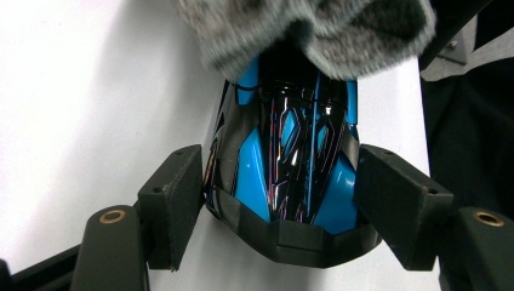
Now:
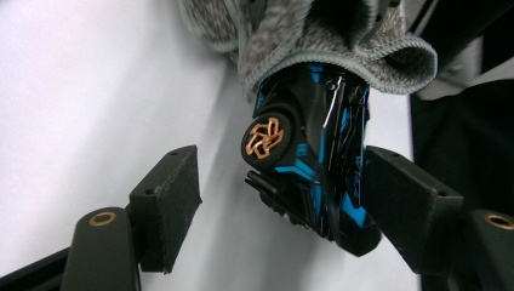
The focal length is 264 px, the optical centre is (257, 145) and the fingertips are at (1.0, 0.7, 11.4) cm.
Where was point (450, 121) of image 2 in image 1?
[458, 104]
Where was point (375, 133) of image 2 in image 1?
[379, 122]
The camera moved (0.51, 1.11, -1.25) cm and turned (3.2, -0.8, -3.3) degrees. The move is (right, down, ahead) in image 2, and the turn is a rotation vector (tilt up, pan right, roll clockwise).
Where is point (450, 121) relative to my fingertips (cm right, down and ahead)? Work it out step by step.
Match in image 1: (458, 104)
Lens distortion: small
Without the rotation = (458, 104) rotated by (-3.2, 0.8, 3.3) degrees = (464, 130)
Disparity in x = 464 − 450 = 14 px
Pixels from centre = 464 − 257 = 207 px
Depth = (focal length × move right − pixels from centre × move ahead) ÷ disparity = (264 × 0.51 − 207 × (-1.25)) ÷ 14 = (134.64 − (-258.75)) ÷ 14 = 393.39 ÷ 14 = 28.1 cm
Right of the camera ≈ 20.8 cm
Down from the camera ≈ -2.6 cm
From the fingertips = (right, down, depth) − fingertips = (20.8, -2.6, 28.1) − (1.0, 0.7, 11.4) = (19.8, -3.3, 16.7) cm
Between the fingers? no
